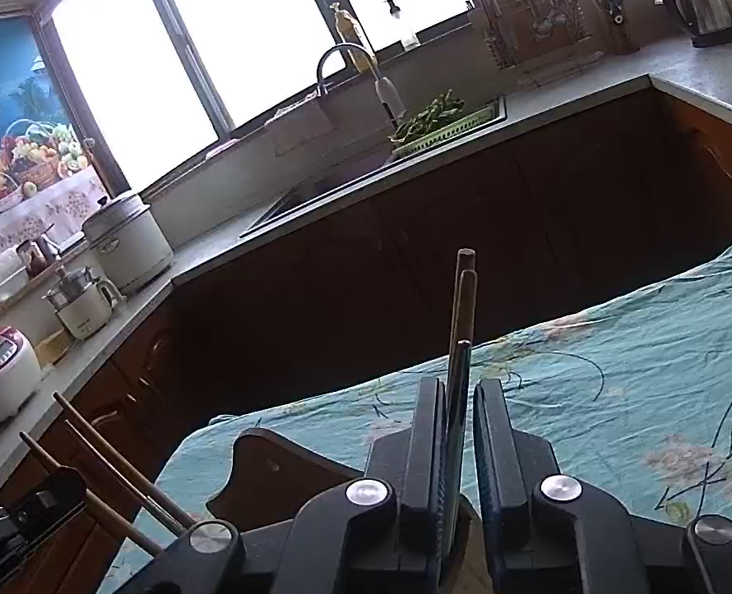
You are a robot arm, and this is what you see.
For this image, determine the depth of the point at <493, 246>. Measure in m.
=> 1.11 metres
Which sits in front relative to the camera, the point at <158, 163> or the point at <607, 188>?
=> The point at <607, 188>
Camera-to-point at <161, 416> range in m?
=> 1.23 metres
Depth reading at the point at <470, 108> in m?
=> 1.36 metres
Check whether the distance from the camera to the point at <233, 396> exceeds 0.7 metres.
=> Yes
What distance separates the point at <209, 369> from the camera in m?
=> 1.45 metres
